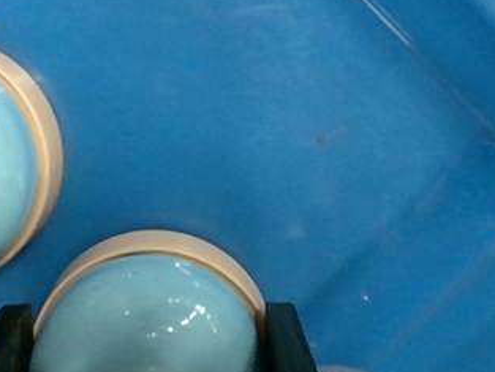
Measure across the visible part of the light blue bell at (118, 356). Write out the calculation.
True span ≈ 5.3 cm
Opposite edges: (32, 356), (264, 356)
Span in pixels = 264 − 32 = 232 px
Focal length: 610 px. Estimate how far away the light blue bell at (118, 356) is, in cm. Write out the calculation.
Depth = focal length × true span / span in pixels = 610 × 5.3 / 232 = 13.9 cm
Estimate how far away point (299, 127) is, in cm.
16.5
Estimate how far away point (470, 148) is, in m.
0.162
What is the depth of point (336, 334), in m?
0.170
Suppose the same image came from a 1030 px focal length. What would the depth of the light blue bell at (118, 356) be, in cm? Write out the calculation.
Depth = focal length × true span / span in pixels = 1030 × 5.3 / 232 = 23.5 cm
